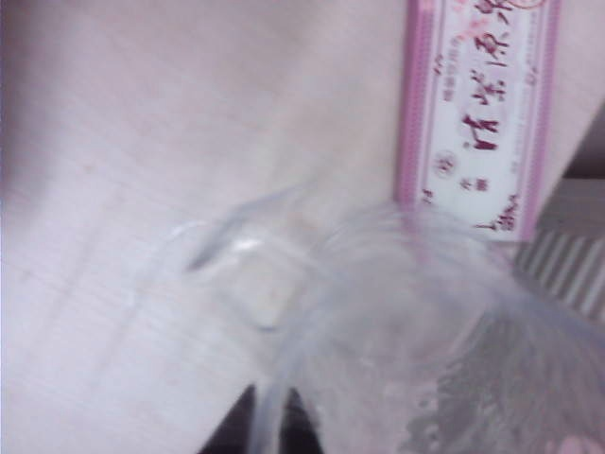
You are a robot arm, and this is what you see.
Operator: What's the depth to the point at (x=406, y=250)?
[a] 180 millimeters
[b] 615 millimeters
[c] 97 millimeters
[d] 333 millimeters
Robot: [a]
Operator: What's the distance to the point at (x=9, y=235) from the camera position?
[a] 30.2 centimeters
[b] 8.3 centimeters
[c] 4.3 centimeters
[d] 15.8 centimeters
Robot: [d]
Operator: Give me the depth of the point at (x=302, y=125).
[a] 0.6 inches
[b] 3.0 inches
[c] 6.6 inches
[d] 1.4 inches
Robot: [c]
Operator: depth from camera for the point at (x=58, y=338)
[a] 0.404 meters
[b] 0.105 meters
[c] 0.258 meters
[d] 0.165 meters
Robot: [d]
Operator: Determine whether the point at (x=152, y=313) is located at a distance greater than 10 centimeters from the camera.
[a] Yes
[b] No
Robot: [a]
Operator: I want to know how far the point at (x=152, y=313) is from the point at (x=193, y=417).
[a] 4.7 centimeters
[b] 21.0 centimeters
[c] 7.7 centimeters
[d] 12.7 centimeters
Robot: [a]
